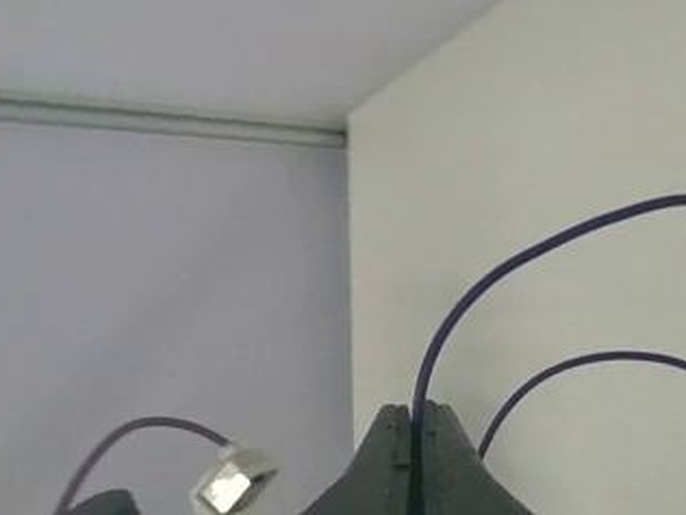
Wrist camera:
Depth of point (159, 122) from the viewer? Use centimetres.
101.7 cm.
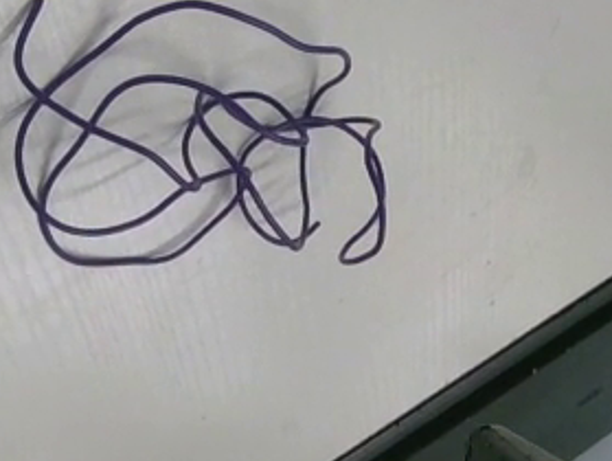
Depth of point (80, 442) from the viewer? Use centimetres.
28.1 cm.
